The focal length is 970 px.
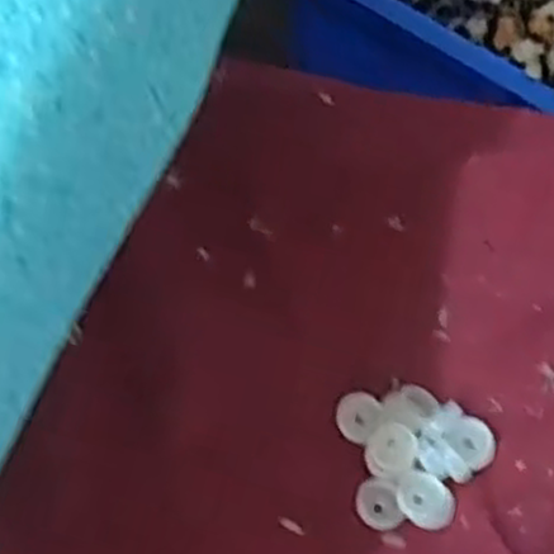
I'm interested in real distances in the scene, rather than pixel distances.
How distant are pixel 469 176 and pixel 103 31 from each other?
0.601 ft

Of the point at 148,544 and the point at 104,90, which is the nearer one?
the point at 104,90

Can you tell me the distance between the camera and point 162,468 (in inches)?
12.85

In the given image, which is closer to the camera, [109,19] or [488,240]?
[109,19]

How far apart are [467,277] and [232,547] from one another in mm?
124

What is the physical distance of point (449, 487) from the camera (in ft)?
1.11

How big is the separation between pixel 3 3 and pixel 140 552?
0.19 metres

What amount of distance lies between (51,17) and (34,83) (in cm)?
1.4

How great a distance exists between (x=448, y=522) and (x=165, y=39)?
7.99 inches

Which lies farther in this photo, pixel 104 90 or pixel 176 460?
pixel 176 460

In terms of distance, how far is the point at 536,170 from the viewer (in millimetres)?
341

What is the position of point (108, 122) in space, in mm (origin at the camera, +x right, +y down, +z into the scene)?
(-34, -32, 199)

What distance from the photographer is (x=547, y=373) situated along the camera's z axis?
13.43 inches

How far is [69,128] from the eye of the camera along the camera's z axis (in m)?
0.19

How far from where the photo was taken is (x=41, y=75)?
0.18m

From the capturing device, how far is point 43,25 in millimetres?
187

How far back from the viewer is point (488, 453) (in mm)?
341

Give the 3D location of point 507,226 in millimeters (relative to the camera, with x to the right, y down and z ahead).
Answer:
(81, -18, 340)

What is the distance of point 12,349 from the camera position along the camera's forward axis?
18.9 centimetres

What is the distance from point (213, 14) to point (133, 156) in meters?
0.04

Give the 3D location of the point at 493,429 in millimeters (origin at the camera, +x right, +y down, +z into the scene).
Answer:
(78, 54, 345)
